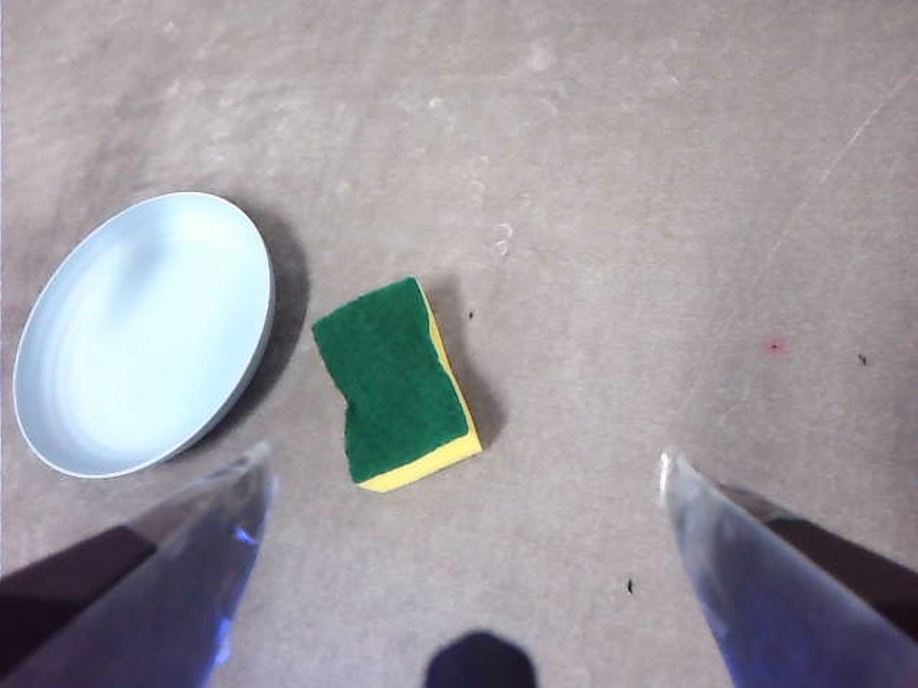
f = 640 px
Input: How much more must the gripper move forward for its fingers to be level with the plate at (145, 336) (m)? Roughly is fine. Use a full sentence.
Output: Counting only the direction the gripper points, the plate at (145, 336) is ahead of the jaw tips by 0.30 meters.
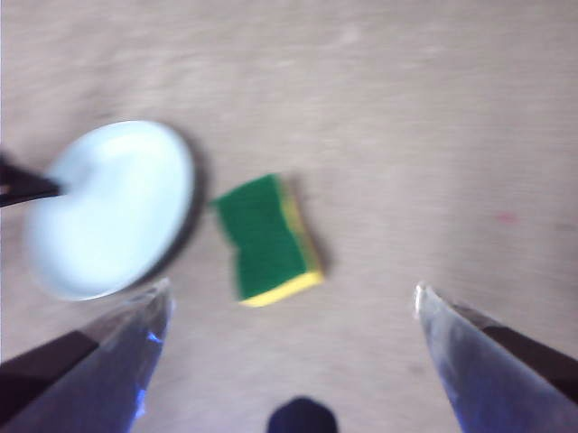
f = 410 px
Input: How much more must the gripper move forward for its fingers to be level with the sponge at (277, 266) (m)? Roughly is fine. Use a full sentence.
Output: Counting only the direction the gripper points, the sponge at (277, 266) is ahead of the jaw tips by 0.17 meters.
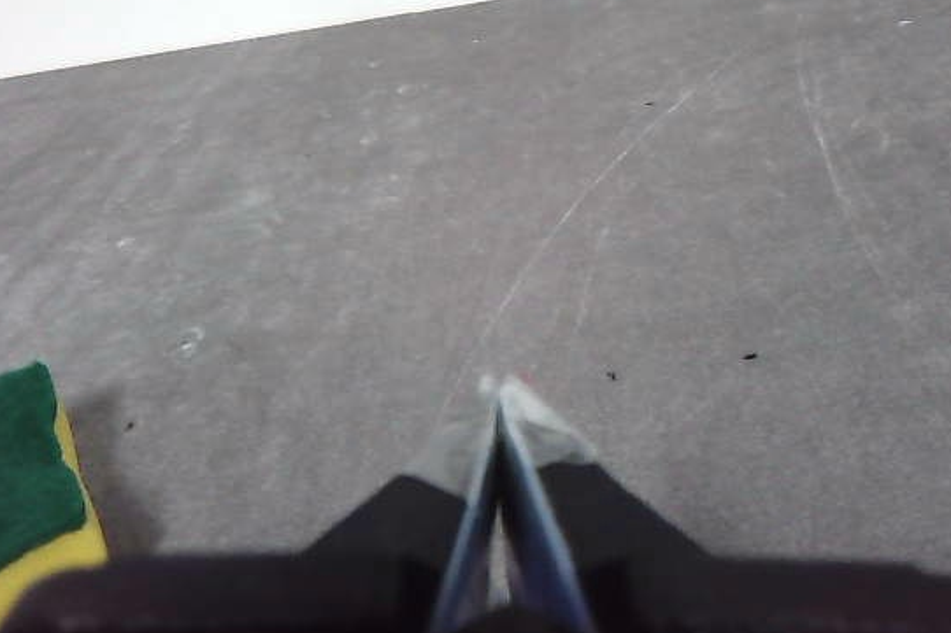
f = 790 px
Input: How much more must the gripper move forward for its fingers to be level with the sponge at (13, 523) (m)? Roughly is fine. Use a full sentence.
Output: Counting only the direction the gripper points, the sponge at (13, 523) is ahead of the jaw tips by 0.08 meters.
